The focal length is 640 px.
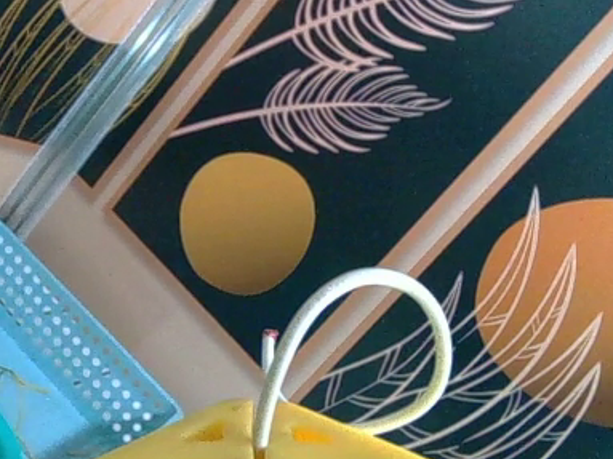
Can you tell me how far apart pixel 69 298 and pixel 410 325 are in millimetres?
370

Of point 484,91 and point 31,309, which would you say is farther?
point 484,91

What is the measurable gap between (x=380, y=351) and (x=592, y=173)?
0.29 m

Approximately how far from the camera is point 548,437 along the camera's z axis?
68.4 centimetres

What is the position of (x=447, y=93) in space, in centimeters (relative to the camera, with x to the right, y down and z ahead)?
(15.6, -15.2, 72.0)

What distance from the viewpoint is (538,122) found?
2.275 feet

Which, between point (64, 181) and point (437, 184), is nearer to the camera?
point (437, 184)

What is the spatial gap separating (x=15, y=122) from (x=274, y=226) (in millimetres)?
346

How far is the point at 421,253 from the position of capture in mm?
724

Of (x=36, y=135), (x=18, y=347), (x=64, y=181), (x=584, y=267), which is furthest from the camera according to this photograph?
(x=64, y=181)

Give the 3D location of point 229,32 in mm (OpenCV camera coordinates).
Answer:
(-98, -251, 791)

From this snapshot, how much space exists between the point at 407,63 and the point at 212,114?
0.812 ft

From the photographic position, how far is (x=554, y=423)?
0.68 meters

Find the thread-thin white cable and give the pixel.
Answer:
[372, 275]

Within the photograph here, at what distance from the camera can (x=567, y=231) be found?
0.68 m

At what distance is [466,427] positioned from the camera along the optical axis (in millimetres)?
706

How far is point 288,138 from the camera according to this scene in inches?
30.25

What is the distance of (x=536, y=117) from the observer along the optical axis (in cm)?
69.4
